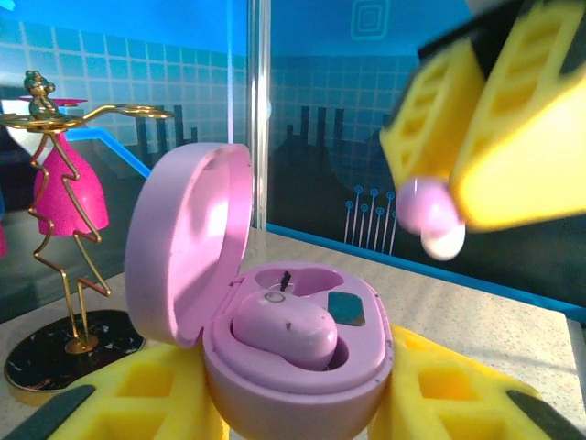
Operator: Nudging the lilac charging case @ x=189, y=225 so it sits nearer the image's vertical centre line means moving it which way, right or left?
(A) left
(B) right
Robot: (B) right
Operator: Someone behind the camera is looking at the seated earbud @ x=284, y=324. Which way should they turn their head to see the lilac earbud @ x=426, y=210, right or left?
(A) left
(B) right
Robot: (B) right
